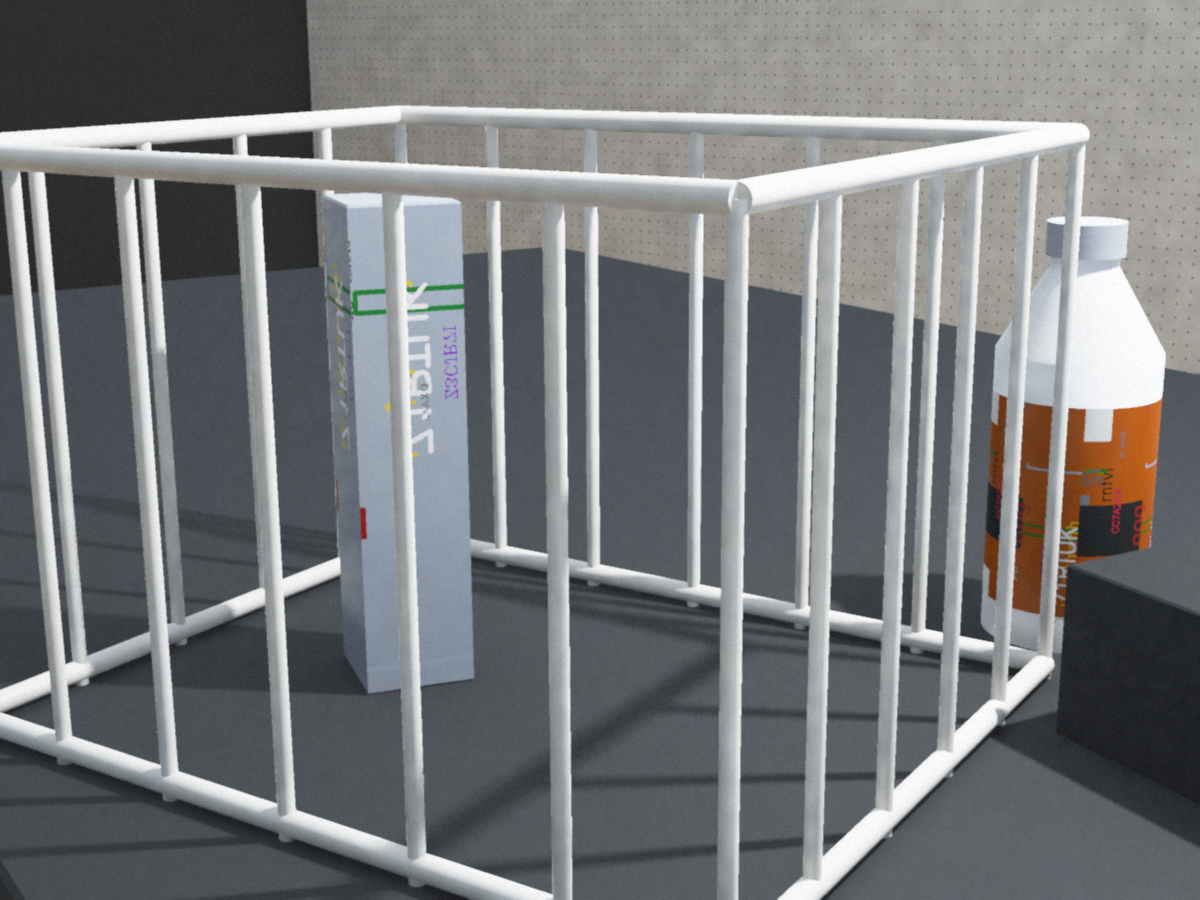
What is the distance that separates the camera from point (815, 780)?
1.488ft

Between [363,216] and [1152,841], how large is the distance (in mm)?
325

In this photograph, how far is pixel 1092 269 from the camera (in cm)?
63.0

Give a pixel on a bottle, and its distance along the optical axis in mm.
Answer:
(1094,432), 626 mm

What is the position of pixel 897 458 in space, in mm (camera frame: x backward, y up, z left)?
(-474, -2, -85)

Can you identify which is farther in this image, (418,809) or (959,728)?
(959,728)

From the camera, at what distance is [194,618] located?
669 mm

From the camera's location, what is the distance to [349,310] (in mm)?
581

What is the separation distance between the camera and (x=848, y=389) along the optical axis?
1.120 meters

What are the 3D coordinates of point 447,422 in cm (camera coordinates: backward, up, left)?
(-59.9, 1.0, 5.5)

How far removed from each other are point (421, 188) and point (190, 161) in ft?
0.271

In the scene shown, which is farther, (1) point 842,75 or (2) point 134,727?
(1) point 842,75

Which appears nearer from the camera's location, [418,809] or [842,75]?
[418,809]

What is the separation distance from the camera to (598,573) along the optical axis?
0.726 metres

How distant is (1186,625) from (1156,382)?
0.468 feet

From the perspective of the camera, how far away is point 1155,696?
1.751 ft

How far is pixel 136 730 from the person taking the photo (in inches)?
23.00

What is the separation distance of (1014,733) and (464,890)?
8.49 inches
